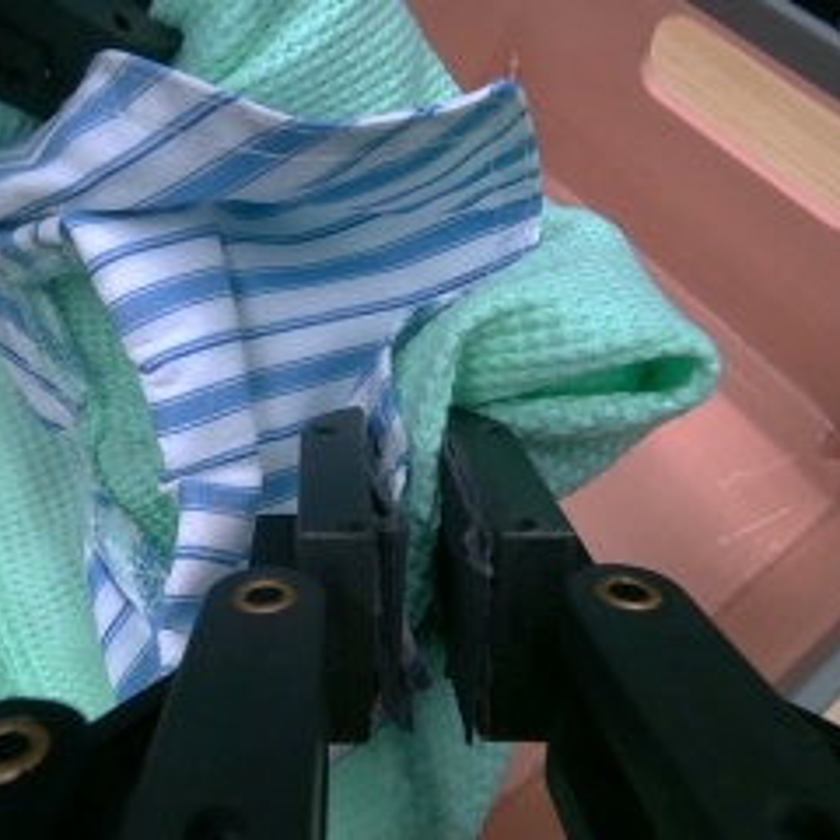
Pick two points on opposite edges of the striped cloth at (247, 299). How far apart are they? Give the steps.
Physical span: about 6.2 cm
Edges: (84, 81), (397, 498)
Span in pixels = sqrt((397 - 84)^2 + (498 - 81)^2) = 521 px
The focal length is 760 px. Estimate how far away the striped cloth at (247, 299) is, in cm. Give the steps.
Depth = focal length * physical span / span in pixels = 760 * 6.2 / 521 = 9.0 cm
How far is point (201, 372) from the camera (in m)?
0.090
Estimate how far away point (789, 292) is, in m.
0.219
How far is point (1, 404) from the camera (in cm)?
11.8
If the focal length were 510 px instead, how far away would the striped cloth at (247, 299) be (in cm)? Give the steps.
Depth = focal length * physical span / span in pixels = 510 * 6.2 / 521 = 6.1 cm
